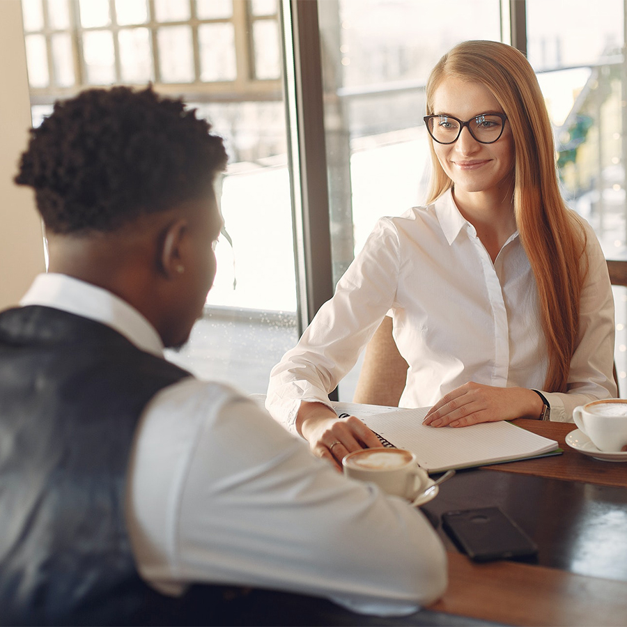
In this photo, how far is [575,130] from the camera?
3.88m

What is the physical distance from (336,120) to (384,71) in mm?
384

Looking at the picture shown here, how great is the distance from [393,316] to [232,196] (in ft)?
2.95

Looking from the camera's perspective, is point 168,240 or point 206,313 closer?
point 168,240

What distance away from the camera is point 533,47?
3.73 metres

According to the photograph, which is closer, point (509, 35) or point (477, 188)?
point (477, 188)

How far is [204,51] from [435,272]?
1.17 metres

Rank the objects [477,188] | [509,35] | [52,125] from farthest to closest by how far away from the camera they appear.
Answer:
[509,35], [477,188], [52,125]

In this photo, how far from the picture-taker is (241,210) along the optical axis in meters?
2.53

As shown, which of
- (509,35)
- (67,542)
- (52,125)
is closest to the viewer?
(67,542)

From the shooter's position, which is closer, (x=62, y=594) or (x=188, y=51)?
(x=62, y=594)

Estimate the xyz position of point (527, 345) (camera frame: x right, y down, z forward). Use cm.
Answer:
(51, 8, 174)

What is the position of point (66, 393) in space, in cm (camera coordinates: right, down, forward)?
(-22, 7, 65)

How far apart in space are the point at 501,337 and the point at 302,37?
1.29 metres

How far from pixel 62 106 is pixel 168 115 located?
0.38ft

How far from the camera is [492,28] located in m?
3.41

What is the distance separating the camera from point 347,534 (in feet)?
2.18

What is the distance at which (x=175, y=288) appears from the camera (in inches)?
31.4

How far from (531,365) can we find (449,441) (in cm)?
56

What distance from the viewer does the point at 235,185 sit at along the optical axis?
2.50 m

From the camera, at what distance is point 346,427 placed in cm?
123

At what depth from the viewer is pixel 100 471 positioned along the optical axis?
0.62 meters

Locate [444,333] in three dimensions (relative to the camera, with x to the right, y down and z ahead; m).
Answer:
(0.32, 0.05, 1.76)
